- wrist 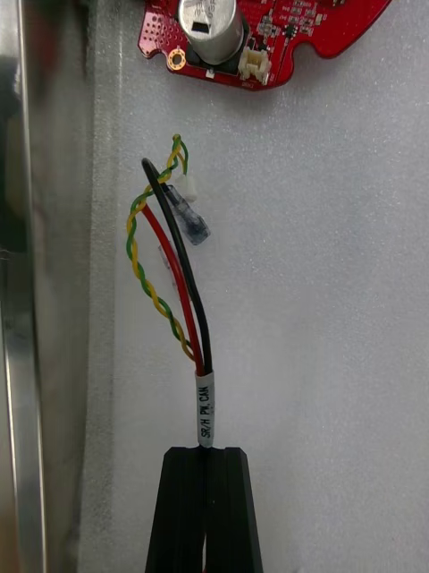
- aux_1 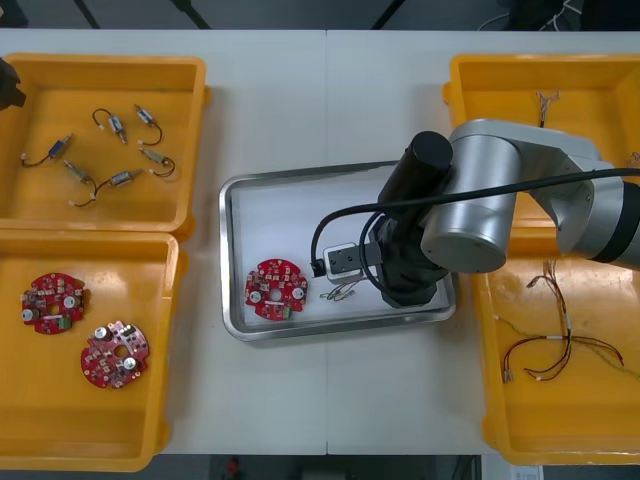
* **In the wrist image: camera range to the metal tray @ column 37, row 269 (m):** 0.109
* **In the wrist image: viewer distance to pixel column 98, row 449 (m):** 0.147
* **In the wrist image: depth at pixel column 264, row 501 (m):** 0.147
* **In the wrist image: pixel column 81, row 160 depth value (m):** 0.121
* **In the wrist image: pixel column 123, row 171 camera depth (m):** 0.125
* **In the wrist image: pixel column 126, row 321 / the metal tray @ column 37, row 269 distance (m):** 0.040
